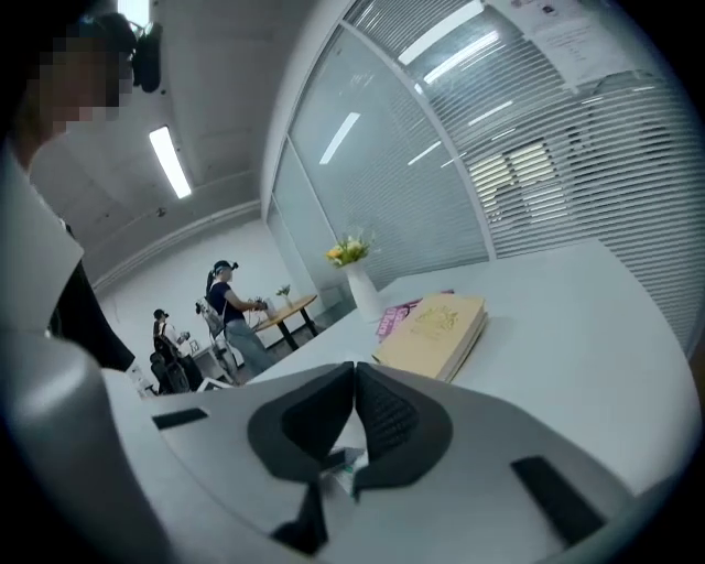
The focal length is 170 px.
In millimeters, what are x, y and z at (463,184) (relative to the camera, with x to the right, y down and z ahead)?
(446, -401, 560)

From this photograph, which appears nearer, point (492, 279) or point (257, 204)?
point (492, 279)

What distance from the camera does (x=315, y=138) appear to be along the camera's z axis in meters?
1.050

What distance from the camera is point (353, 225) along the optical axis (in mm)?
1212

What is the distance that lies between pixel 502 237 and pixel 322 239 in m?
1.504

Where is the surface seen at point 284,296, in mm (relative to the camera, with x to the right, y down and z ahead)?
(-918, 203, 2063)

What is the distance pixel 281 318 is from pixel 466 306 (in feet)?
5.555

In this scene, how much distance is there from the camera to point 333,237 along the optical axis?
58.53 inches

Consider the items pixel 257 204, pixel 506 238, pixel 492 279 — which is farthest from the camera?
pixel 257 204

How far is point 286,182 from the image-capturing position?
1.731 metres

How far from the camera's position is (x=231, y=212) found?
264.6cm

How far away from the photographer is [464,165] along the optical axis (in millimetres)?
516

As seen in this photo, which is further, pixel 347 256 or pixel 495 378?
pixel 347 256

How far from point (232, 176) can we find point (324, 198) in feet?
9.189

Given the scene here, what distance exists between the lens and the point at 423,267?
91.0 centimetres

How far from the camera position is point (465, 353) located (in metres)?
0.256

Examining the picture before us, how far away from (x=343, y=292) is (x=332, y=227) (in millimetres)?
732

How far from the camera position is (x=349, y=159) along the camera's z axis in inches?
36.78

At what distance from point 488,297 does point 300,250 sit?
229.3 cm

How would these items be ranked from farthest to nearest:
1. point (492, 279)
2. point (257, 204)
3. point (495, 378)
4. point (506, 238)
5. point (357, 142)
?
point (257, 204) → point (357, 142) → point (506, 238) → point (492, 279) → point (495, 378)

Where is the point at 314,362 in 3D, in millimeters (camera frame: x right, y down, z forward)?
(-136, 274, 516)

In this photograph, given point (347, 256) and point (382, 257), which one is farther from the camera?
point (382, 257)

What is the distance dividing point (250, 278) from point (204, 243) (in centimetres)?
126.6
